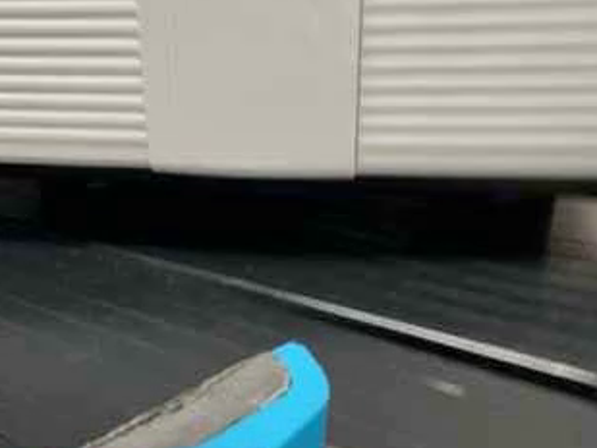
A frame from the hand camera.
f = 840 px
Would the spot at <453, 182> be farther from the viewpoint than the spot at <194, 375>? yep
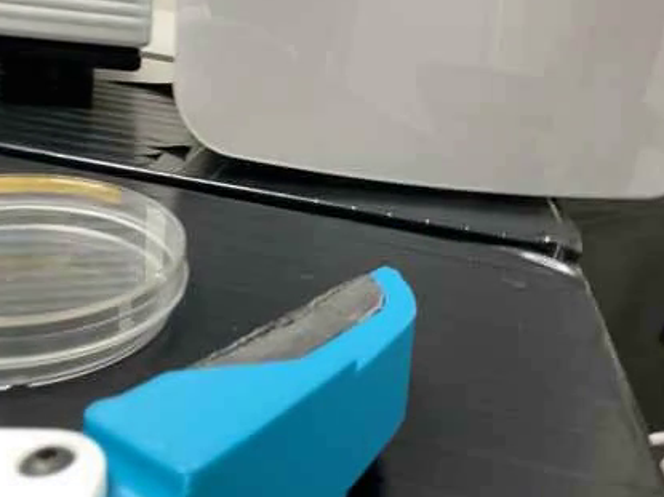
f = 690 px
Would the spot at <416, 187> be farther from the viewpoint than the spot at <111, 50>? nope
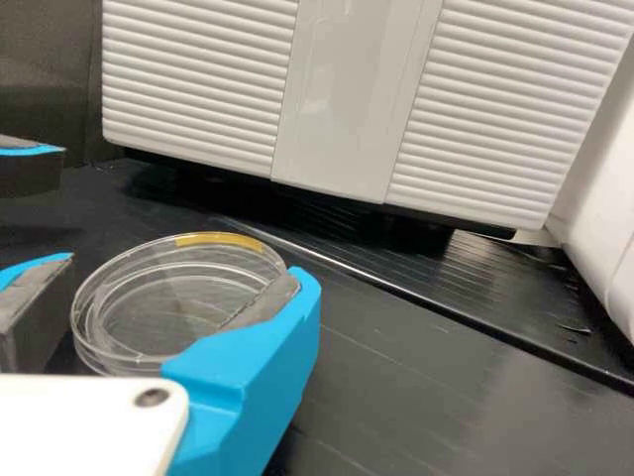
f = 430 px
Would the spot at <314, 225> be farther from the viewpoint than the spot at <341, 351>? yep
